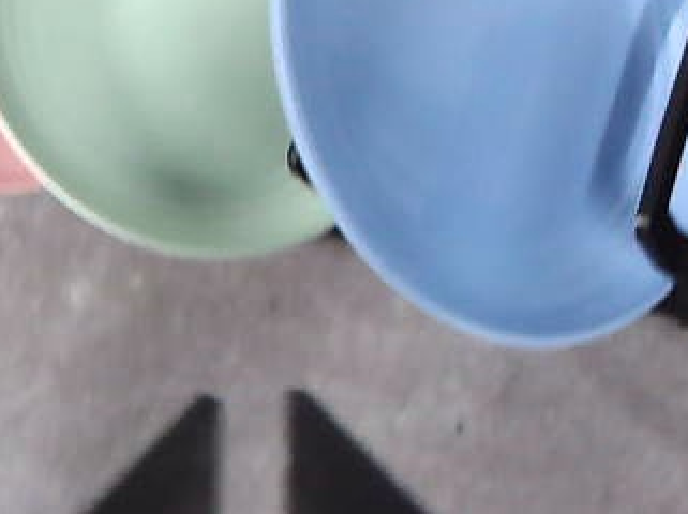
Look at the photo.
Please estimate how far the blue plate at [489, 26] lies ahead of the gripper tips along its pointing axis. The blue plate at [489, 26] is 227 millimetres ahead.
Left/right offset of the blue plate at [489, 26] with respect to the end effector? Roughly 83 millimetres to the right.
